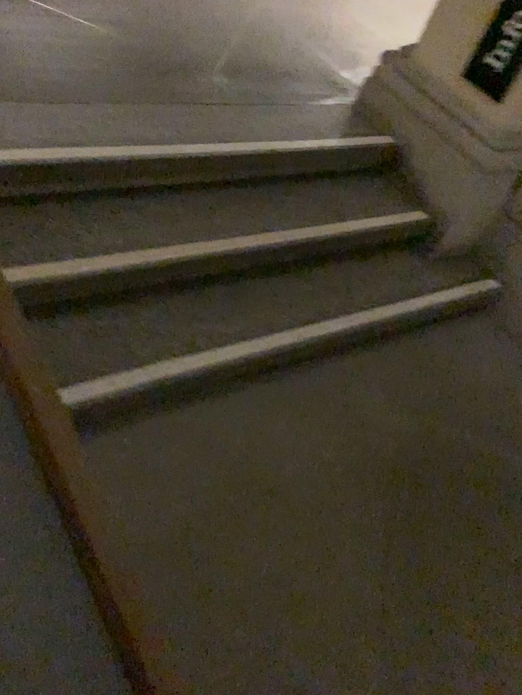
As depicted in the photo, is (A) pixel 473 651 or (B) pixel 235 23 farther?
(B) pixel 235 23

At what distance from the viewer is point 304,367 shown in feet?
7.28

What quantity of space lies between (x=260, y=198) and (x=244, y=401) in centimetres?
78

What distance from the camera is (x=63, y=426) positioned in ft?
4.19

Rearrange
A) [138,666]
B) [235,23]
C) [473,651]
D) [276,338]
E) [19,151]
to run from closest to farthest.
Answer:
[138,666] → [473,651] → [19,151] → [276,338] → [235,23]

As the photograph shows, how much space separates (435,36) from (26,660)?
2.57m

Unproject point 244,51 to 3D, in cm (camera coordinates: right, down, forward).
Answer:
(-7, -135, 297)

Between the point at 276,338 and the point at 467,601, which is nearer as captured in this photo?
the point at 467,601

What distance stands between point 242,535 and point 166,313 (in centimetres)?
69

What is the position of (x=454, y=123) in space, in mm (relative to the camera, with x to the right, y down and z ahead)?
(758, -879, 2576)

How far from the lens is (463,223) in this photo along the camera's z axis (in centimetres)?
266

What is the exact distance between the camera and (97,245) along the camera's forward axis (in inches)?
74.9

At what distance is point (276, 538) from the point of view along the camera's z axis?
5.75ft

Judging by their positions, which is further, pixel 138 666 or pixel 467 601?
pixel 467 601

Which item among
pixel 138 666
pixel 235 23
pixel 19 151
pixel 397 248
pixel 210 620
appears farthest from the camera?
pixel 235 23

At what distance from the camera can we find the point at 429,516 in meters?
1.97

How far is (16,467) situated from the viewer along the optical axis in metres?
1.27

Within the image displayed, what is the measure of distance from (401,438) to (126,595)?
1.23 m

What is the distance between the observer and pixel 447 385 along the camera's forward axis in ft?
7.95

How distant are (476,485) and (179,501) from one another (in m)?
0.98

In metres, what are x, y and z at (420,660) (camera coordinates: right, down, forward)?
(0.39, 0.76, 1.65)

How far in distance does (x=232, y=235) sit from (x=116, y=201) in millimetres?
383

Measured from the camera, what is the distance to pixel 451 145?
8.47 ft
